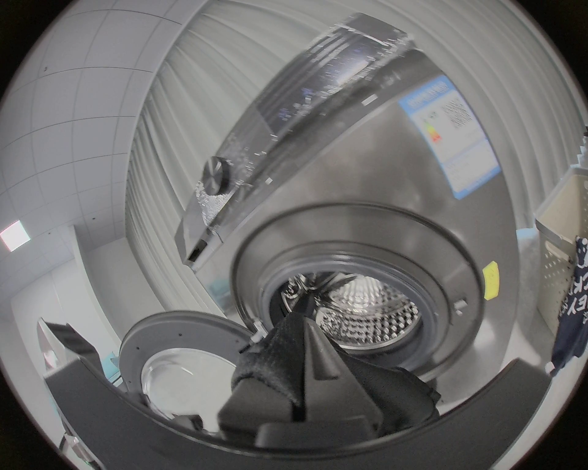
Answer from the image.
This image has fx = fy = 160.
Q1. What's the camera's distance to the surface at x=417, y=173?
a: 122 mm
b: 86 mm
A1. a

Q2. What depth would a depth sensor at the camera report for the surface at x=157, y=274?
a: 3937 mm
b: 2068 mm
A2. b

Q3. Quick one: the surface at x=363, y=175 nearer the lens than the surface at x=281, y=296?
a: No
b: Yes
A3. b

Q4. Tell me by how much the surface at x=305, y=232 is farther from the camera than the surface at x=411, y=147.
a: 91 mm
b: 129 mm
A4. a

Q5. How far is the surface at x=192, y=136 from me, looking through this camera?
a: 885 mm
b: 1800 mm
A5. a

